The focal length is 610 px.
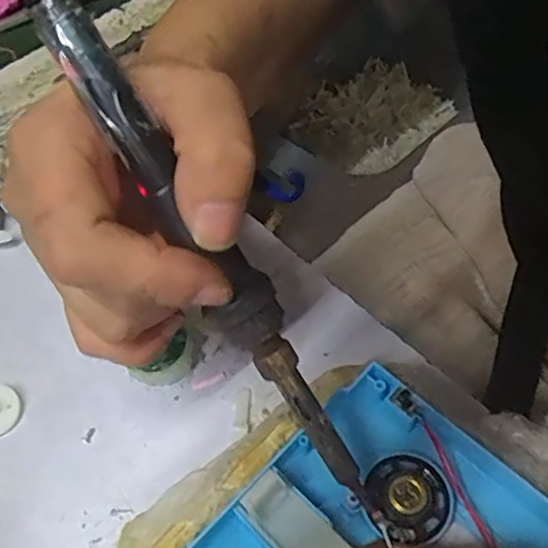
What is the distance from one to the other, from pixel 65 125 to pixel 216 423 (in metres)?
0.15

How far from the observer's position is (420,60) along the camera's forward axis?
1127 millimetres

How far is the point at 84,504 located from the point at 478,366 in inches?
8.59

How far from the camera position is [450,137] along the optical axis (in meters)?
0.43

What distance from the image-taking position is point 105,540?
246 millimetres

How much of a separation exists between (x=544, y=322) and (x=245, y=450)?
18.5cm

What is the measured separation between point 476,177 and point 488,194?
0.02 m

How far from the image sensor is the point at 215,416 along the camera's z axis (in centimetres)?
27.0

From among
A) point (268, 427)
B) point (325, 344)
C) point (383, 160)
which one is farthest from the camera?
point (383, 160)

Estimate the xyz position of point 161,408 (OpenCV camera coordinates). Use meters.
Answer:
(-0.051, 0.060, 0.276)

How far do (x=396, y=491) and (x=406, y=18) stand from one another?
1.07 metres

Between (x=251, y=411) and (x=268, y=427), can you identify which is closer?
(x=268, y=427)

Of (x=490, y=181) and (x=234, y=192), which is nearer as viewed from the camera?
(x=234, y=192)

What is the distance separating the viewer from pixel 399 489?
208 millimetres

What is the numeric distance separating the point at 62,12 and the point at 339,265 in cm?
25.5

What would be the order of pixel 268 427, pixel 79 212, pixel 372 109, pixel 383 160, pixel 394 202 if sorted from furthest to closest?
pixel 372 109, pixel 383 160, pixel 394 202, pixel 268 427, pixel 79 212

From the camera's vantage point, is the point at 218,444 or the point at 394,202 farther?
the point at 394,202

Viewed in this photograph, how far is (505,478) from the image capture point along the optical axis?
0.21 meters

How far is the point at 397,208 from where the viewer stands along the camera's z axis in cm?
43.6

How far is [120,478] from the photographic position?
0.847 ft

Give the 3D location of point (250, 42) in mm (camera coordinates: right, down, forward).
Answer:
(-11, -107, 282)

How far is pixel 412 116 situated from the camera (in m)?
1.07

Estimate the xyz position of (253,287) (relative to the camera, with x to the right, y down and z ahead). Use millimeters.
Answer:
(-6, 4, 182)
